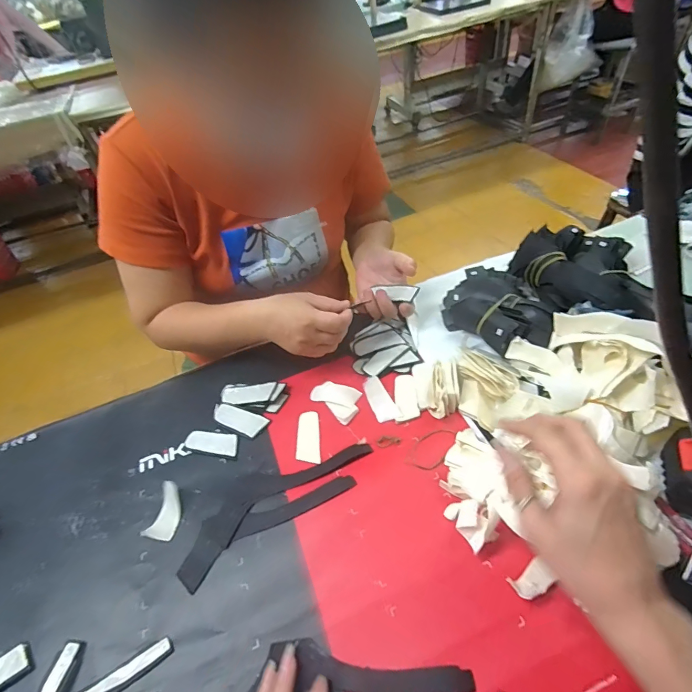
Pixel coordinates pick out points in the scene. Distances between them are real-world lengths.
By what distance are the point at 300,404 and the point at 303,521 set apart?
0.484 ft

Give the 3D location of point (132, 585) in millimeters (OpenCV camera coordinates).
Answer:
(-210, 236, 391)

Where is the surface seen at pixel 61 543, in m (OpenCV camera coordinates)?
(-0.307, 0.213, 0.428)

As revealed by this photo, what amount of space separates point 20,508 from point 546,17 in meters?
2.723

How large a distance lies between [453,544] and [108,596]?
33.8 centimetres

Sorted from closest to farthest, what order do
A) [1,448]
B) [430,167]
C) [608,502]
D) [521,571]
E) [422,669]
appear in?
1. [608,502]
2. [422,669]
3. [521,571]
4. [1,448]
5. [430,167]

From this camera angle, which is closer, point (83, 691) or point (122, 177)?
point (83, 691)

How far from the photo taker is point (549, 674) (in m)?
0.311

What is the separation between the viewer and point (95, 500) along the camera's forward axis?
45.4 cm

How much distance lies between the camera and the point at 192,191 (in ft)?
1.669

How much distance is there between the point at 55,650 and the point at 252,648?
182mm

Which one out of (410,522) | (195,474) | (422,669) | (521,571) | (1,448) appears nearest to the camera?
(422,669)

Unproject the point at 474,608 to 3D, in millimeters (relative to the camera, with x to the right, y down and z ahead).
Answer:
(112, 229, 346)

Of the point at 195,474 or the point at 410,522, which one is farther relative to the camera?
the point at 195,474

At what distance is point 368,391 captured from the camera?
0.508 m

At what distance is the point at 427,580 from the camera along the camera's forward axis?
366 mm

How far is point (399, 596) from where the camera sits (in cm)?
36.1

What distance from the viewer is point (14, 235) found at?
1.937 meters

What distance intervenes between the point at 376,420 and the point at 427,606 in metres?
0.196

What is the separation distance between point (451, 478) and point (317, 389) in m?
0.202

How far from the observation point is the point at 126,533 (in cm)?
42.7

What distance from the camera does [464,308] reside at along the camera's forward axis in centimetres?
53.2

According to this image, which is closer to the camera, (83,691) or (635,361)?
(83,691)
